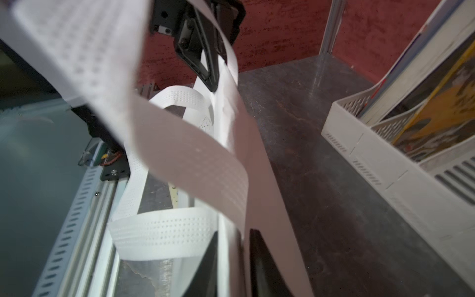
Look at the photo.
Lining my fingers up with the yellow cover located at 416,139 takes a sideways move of 30 centimetres right.
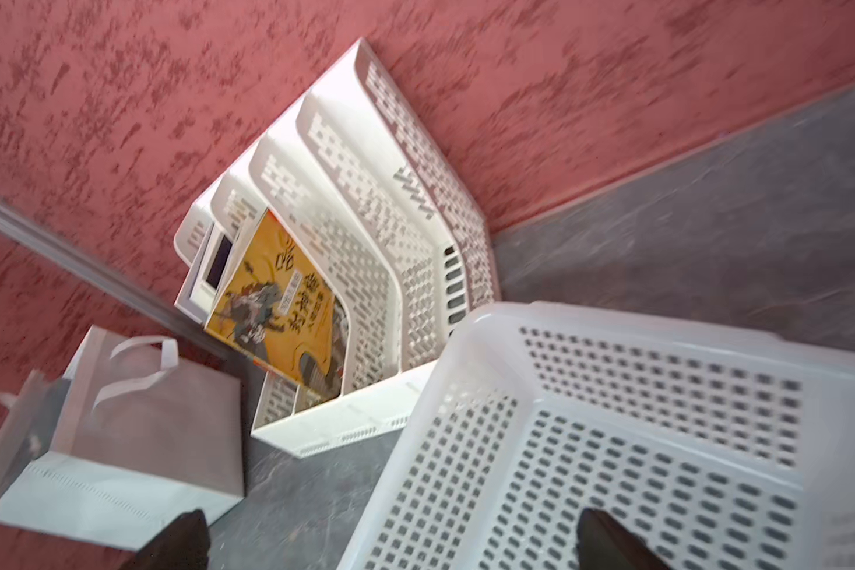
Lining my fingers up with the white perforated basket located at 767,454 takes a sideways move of 24 centimetres right.
